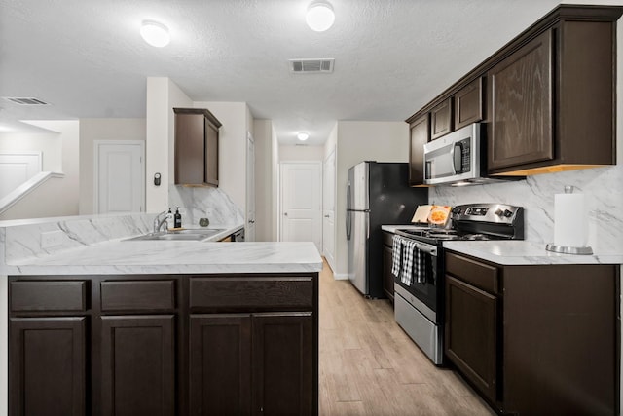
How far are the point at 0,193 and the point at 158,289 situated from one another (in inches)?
285

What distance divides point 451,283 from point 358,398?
3.12 ft

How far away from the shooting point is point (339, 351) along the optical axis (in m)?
2.58

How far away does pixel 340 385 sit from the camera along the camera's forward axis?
6.88 ft

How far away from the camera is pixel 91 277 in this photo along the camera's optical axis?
142cm

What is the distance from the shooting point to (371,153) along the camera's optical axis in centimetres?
497

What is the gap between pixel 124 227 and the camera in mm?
2561

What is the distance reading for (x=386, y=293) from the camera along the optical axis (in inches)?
147

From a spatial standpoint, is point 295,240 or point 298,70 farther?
point 295,240

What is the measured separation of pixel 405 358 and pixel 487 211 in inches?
53.0

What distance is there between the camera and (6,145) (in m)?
6.25

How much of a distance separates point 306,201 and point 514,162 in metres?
5.26

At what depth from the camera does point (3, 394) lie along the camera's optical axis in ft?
4.61

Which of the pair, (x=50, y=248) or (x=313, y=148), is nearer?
(x=50, y=248)

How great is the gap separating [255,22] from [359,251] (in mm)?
2786

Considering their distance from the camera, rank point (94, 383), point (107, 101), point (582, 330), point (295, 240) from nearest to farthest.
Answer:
1. point (94, 383)
2. point (582, 330)
3. point (107, 101)
4. point (295, 240)

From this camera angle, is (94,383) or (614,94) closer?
(94,383)

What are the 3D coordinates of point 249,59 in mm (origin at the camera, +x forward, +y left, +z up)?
(2891, 557, 1333)

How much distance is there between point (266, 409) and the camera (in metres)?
1.41

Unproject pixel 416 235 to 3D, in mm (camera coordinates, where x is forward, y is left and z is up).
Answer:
(2816, -918, -239)

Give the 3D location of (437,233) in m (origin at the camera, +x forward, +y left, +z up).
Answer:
(2.92, -1.15, -0.23)

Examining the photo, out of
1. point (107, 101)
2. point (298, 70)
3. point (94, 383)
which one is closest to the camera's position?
point (94, 383)

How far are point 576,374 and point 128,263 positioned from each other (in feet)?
7.48
